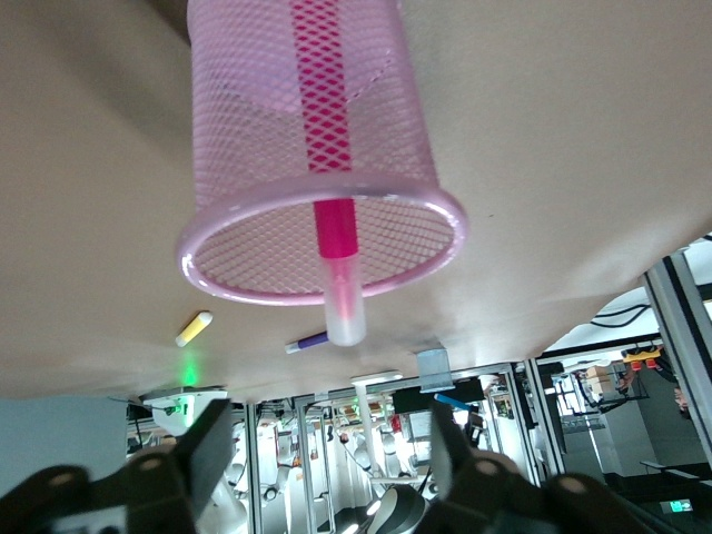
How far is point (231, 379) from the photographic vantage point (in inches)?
41.96

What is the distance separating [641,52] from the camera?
205 millimetres

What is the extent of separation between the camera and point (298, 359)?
93.6cm

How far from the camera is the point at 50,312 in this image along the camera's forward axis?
423 millimetres

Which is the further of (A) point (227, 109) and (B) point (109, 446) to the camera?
(B) point (109, 446)

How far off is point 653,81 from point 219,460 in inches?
10.71

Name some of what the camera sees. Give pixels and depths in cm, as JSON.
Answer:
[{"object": "pink cup", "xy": [255, 132], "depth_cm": 10.8}, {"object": "pink marker", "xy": [332, 234], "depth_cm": 15.6}]

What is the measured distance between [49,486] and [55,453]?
3.765 feet

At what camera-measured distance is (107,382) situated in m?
0.860

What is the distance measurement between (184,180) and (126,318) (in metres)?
0.300

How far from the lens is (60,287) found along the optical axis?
0.370 m

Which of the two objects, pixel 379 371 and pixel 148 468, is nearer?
pixel 148 468

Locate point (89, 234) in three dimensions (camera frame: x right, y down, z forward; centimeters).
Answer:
(-18.3, -2.5, 29.0)

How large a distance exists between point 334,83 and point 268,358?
2.635 ft

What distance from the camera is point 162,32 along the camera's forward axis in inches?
6.23

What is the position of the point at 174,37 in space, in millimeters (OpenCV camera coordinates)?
(-70, -88, 160)

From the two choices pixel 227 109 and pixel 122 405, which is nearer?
pixel 227 109

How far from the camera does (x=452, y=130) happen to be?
0.241m
